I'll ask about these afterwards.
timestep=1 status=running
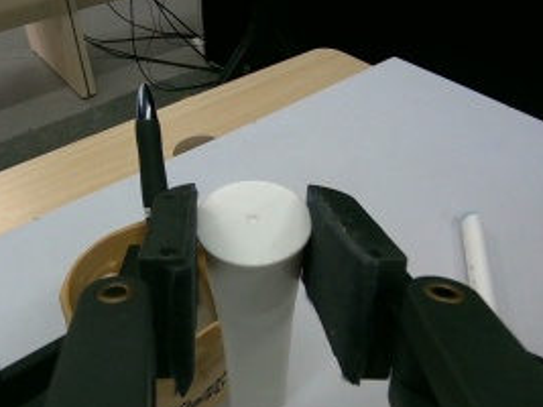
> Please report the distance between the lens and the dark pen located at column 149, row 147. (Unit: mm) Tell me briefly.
Close to 185mm.
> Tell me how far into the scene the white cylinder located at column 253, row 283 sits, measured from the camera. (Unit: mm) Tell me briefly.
97mm or so.
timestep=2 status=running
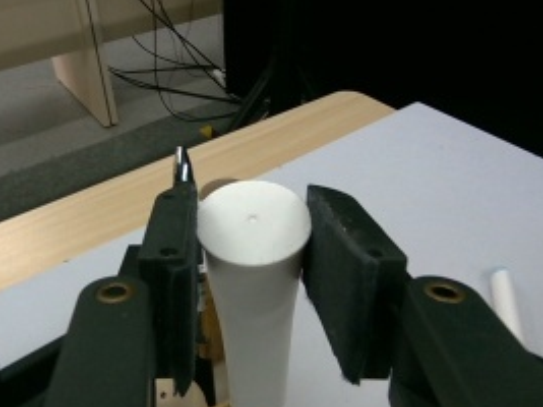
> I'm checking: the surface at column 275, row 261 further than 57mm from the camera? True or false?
True
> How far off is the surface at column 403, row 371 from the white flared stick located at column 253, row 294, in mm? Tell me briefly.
My estimate is 36mm.
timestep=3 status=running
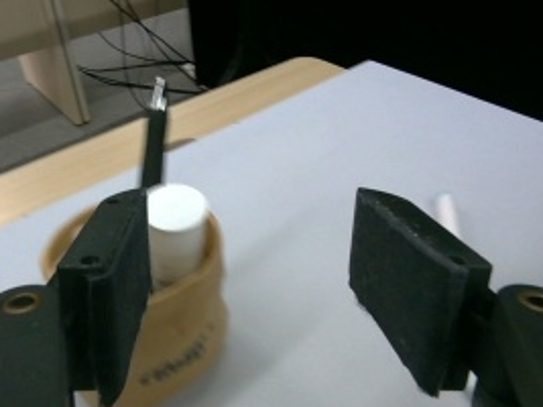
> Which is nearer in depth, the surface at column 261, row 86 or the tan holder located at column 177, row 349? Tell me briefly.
That would be the tan holder located at column 177, row 349.
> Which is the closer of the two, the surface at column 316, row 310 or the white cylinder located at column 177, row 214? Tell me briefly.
Should be the white cylinder located at column 177, row 214.
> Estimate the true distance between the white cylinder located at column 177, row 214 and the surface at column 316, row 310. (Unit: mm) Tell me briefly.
Around 123mm.
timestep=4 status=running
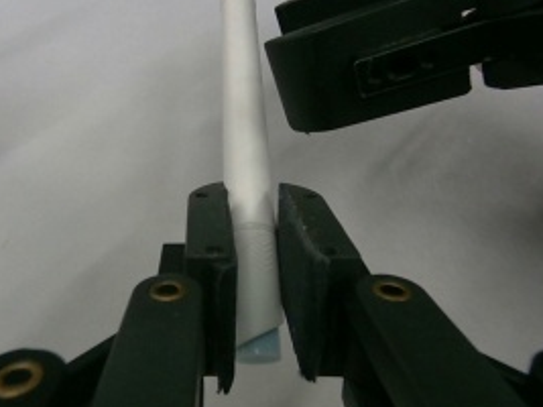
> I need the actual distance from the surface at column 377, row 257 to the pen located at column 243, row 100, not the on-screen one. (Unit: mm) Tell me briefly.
Somewhere around 85mm.
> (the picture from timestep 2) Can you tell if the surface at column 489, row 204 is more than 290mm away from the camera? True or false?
True
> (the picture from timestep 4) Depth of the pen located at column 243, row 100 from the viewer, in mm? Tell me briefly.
Roughly 110mm.
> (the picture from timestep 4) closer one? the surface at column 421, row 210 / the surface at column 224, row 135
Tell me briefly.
Going with the surface at column 224, row 135.
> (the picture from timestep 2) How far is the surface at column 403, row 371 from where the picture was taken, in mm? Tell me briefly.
Somewhere near 76mm.
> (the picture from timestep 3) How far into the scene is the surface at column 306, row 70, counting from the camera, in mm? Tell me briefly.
That's 547mm.
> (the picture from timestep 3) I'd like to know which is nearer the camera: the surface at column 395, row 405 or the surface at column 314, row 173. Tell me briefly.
Looks like the surface at column 395, row 405.
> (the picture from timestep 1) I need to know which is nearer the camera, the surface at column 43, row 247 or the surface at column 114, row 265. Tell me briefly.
It looks like the surface at column 114, row 265 is nearer.
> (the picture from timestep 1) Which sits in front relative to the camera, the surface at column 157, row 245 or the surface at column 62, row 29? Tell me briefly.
Pretty sure it's the surface at column 157, row 245.
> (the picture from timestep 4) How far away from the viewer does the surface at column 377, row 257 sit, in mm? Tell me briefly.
I'd estimate 166mm.
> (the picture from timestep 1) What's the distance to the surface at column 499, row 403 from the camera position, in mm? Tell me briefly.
52mm or so.
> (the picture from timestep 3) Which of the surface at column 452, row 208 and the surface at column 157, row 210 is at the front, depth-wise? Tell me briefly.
The surface at column 157, row 210, it seems.
